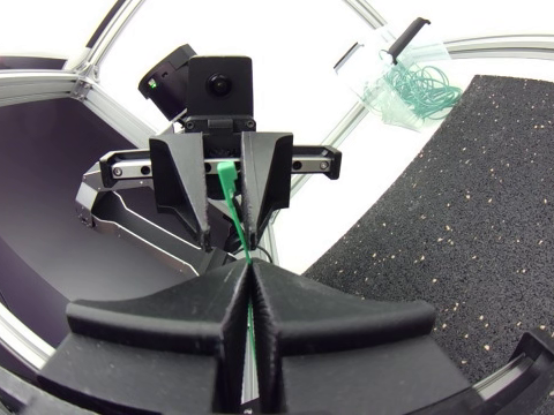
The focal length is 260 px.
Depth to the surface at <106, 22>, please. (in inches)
20 inches

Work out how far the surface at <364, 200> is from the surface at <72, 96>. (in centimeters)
85 centimeters

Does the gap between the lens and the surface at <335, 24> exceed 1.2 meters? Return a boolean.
false

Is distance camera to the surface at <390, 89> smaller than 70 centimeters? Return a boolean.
true

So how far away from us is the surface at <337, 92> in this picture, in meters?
0.73 meters

